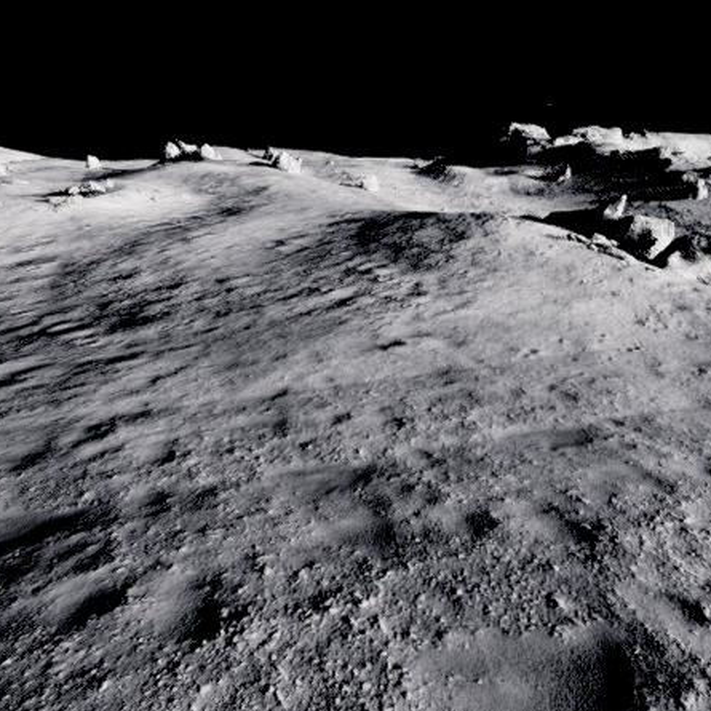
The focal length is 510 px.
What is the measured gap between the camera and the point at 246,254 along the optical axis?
27.9m

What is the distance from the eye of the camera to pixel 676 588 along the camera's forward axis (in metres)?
4.75

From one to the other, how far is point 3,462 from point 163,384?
4.22 m

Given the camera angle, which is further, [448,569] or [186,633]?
[448,569]

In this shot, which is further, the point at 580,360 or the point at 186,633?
the point at 580,360

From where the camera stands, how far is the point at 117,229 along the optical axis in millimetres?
35184

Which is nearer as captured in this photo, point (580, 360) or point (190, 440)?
point (190, 440)

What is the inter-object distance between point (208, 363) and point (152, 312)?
709 centimetres

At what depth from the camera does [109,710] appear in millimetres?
3095

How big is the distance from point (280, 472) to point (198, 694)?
13.9 ft

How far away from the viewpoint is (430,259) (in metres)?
24.7

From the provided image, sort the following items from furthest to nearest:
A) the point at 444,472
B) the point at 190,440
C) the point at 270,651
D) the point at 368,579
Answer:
the point at 190,440, the point at 444,472, the point at 368,579, the point at 270,651

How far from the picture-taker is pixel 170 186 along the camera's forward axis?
184 ft

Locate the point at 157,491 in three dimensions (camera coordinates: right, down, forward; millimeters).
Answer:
(-2754, 1884, 6731)

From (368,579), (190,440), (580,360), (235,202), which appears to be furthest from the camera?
(235,202)

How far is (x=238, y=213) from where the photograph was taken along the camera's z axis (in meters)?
42.0

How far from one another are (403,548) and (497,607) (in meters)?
1.21

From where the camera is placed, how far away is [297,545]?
17.6 ft

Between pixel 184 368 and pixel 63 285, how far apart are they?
1432 centimetres

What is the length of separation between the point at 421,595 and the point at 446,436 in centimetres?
456

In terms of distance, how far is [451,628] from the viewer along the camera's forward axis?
13.5 feet

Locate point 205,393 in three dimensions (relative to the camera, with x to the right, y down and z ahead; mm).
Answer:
(-3286, 849, 10836)

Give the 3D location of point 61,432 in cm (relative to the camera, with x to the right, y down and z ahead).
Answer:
(-530, 138, 869)
